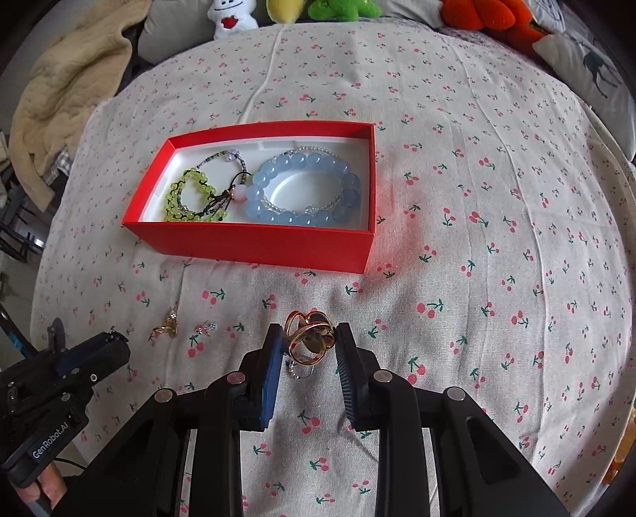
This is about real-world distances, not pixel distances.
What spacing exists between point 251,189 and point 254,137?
5.8 centimetres

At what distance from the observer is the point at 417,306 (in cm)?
14.8

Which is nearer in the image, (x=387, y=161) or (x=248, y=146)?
(x=248, y=146)

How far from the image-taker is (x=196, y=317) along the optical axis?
172mm

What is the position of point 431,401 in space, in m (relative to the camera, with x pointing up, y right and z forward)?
(-0.044, 0.040, 0.065)

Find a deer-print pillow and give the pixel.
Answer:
(588, 67)

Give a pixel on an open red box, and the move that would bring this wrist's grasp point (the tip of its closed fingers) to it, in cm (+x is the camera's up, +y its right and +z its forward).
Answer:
[254, 242], offset (5.2, -3.5, 1.6)

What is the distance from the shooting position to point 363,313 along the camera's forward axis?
0.512 feet

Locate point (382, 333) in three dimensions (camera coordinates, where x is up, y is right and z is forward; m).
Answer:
(-0.042, 0.047, 0.151)

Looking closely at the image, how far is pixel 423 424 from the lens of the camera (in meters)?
0.06

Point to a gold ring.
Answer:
(308,338)

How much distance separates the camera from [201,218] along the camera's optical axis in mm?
159

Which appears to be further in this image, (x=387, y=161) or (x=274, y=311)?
(x=387, y=161)

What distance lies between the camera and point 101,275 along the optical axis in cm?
19.8

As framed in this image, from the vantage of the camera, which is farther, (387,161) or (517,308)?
(387,161)

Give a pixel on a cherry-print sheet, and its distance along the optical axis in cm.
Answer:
(477,238), 15.6 cm

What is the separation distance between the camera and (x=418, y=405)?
2.52 inches

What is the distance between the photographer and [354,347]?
96mm

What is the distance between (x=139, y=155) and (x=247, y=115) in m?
0.18

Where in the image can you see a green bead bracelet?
(190, 198)

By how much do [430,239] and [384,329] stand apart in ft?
0.24

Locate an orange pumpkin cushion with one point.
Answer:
(484, 15)

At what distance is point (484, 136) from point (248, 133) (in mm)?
245
